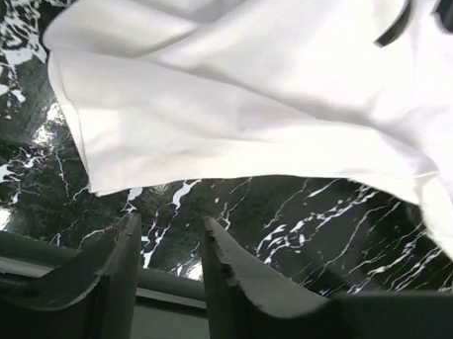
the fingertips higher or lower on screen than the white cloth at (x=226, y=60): lower
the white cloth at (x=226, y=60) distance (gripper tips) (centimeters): 11.9
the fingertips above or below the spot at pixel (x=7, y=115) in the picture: below
